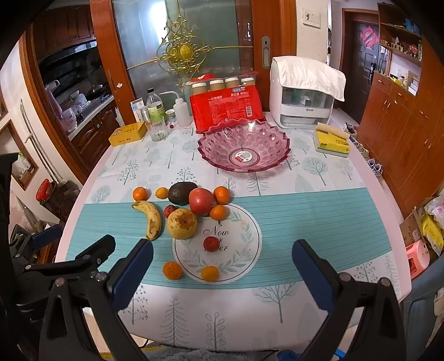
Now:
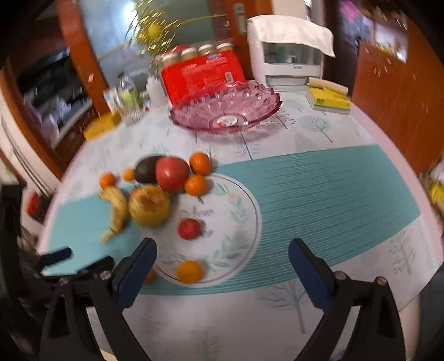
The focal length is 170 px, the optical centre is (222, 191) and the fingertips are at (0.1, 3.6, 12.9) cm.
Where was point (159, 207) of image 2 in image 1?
[191, 226]
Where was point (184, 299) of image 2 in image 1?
[203, 292]
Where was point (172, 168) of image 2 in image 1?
[202, 198]
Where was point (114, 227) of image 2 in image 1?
[149, 234]
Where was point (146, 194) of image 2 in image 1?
[182, 215]
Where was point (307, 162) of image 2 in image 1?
[302, 202]
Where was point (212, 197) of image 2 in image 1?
[228, 222]
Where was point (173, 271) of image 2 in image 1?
[197, 272]
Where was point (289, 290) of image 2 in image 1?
[274, 292]
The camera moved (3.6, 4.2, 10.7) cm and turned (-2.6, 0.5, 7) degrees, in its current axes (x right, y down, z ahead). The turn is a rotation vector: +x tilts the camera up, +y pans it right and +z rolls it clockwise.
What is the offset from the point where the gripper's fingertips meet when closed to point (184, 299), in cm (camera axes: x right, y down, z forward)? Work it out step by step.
Match in image 1: (203, 292)
Lens distortion: too large to triangulate
Depth by eye ≈ 19.7 cm
Right of the camera ≈ -5.3 cm
Down from the camera ≈ 15.0 cm
Offset = (right, down, depth) − fingertips = (-5.3, 15.0, 19.7) − (0.1, 3.6, 12.9) = (-5.4, 11.4, 6.8) cm
Between the fingers? no
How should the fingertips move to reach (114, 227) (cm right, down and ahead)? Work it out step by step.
Match in image 1: (149, 234)
Lens distortion: too large to triangulate
Depth by eye ≈ 25.7 cm
Right of the camera ≈ -19.6 cm
Down from the camera ≈ 6.5 cm
Offset = (right, down, depth) − fingertips = (-19.6, 6.5, 25.7) − (0.1, 3.6, 12.9) = (-19.7, 2.9, 12.8) cm
Between the fingers? no
